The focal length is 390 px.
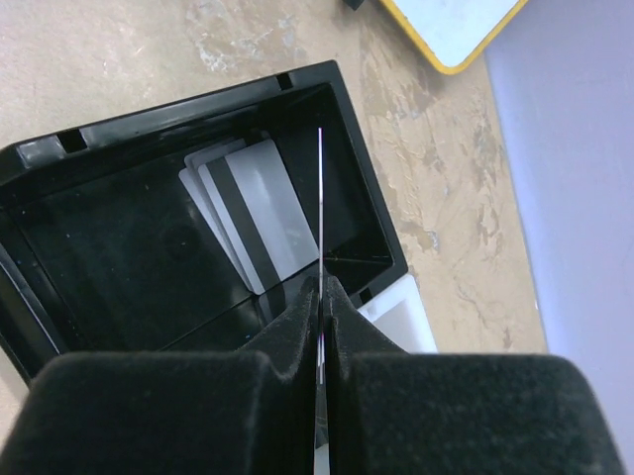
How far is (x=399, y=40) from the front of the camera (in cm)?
32.2

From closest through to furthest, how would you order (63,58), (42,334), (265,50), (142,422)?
(142,422) → (42,334) → (63,58) → (265,50)

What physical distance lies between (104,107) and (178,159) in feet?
0.147

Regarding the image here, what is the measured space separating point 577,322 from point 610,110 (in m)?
0.238

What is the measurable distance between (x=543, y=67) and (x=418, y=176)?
7.22 inches

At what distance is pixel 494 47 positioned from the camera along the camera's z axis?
0.405 metres

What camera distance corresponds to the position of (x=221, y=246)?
23.4 centimetres

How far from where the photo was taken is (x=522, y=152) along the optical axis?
424 millimetres

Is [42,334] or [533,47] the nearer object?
[42,334]

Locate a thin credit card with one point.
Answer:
(322, 198)

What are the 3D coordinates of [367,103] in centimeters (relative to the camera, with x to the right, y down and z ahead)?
(3.4, -10.9, 30.3)

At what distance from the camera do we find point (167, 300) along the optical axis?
21.9 centimetres

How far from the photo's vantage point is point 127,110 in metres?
0.208

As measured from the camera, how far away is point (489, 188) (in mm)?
395

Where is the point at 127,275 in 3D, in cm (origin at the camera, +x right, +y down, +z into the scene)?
(-10.5, 1.8, 20.7)

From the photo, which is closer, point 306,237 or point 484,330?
point 306,237

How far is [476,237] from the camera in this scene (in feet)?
1.259

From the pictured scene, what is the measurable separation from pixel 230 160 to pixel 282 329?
15.9cm
